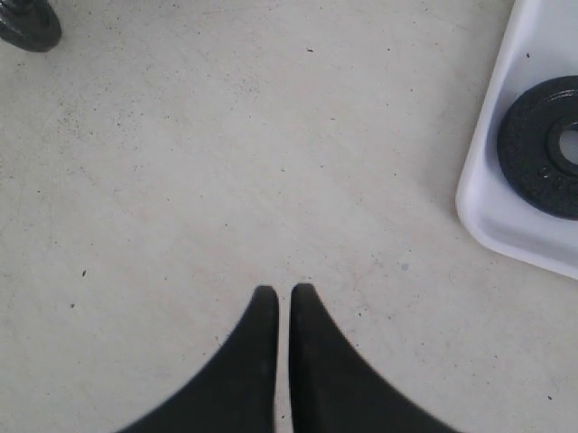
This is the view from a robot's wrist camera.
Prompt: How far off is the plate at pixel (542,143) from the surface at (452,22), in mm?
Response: 106

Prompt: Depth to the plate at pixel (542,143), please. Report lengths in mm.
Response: 282

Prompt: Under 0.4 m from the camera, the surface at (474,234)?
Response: yes

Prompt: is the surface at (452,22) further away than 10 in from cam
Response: yes

